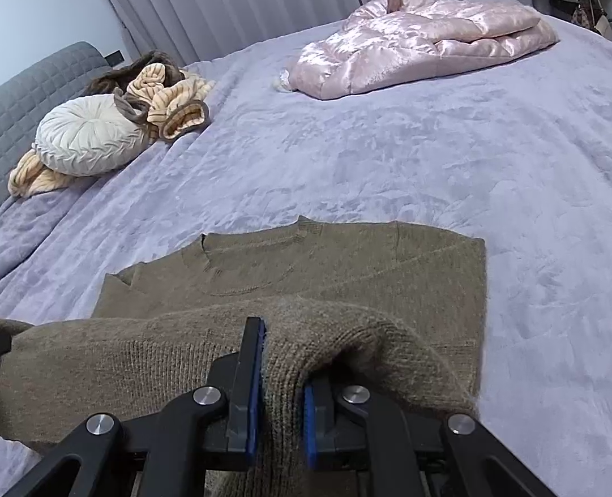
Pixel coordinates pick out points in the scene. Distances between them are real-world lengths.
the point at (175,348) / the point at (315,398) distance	0.09m
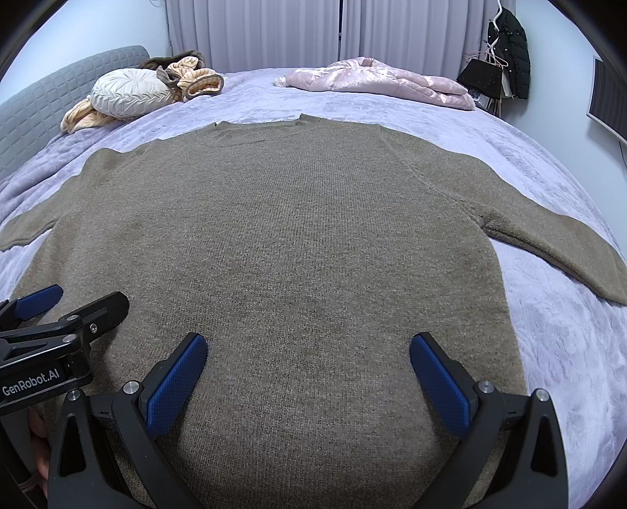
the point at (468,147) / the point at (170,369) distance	0.43m
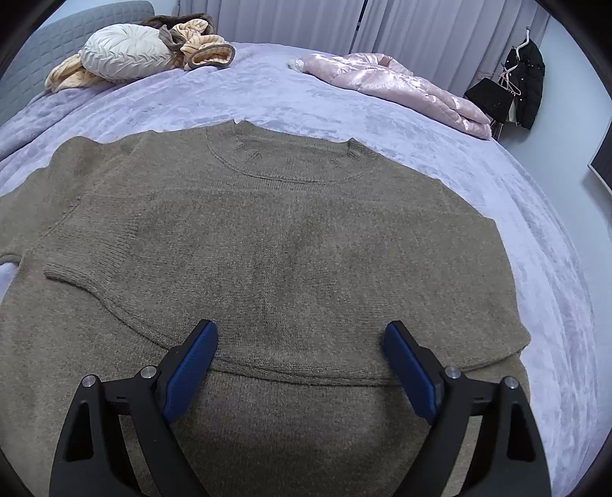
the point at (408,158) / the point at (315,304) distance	0.24m
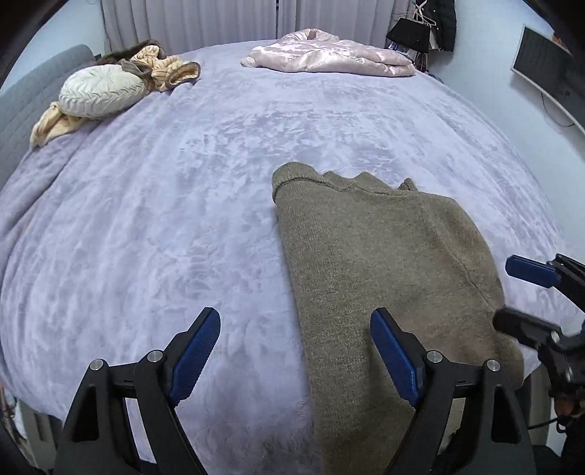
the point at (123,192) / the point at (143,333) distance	0.23m
